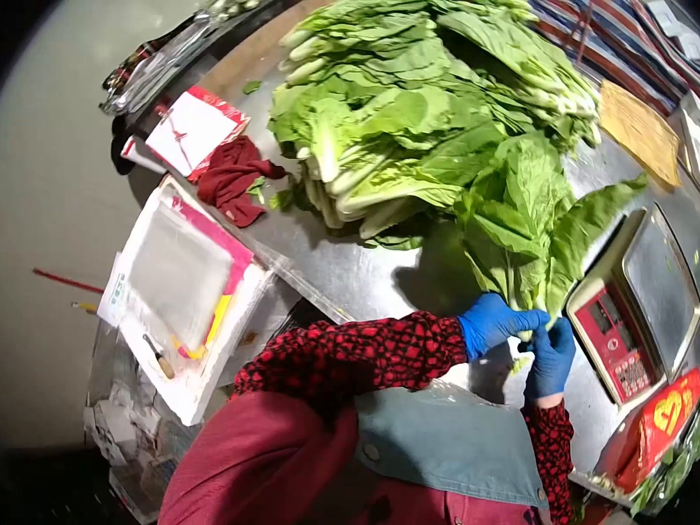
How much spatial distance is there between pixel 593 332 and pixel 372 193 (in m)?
0.49

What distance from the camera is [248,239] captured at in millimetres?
572

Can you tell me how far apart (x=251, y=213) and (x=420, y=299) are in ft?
1.47

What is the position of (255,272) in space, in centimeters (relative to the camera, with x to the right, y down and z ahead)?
(-19.2, 1.9, 52.5)

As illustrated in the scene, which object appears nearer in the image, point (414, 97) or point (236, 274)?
point (414, 97)

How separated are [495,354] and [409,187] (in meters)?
0.34

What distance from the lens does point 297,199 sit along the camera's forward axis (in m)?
0.56

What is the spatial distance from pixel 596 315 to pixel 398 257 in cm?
40.9

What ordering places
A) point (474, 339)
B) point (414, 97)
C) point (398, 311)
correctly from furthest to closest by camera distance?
1. point (398, 311)
2. point (414, 97)
3. point (474, 339)

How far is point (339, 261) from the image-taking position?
520mm

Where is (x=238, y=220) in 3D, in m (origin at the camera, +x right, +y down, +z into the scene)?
(-0.264, -0.100, 0.592)

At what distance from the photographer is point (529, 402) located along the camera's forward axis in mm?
268

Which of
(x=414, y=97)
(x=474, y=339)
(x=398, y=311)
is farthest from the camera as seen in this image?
(x=398, y=311)

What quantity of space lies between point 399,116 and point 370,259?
10.61 inches

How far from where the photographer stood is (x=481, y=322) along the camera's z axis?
26.9 centimetres

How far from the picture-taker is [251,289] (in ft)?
1.70

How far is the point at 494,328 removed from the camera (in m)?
0.26

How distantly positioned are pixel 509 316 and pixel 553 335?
8.4cm

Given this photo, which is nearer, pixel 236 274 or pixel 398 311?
pixel 398 311

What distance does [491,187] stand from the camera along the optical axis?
0.27m

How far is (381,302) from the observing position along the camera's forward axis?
1.584ft

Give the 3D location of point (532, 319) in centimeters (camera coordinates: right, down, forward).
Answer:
(21.5, 6.5, 25.9)
